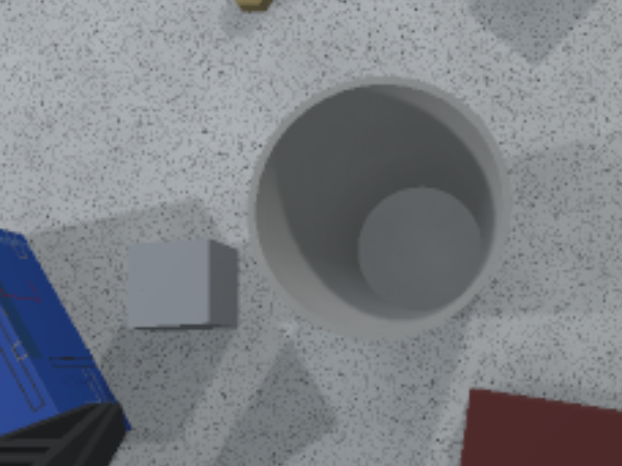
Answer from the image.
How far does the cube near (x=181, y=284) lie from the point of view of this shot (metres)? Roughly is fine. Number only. 0.36
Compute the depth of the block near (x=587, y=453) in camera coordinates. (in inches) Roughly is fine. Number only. 13
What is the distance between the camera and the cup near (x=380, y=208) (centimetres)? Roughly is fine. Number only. 38
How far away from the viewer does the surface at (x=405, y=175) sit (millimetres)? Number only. 362
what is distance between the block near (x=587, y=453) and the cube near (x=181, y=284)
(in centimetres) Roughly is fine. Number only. 18
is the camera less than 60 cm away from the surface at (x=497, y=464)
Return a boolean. True
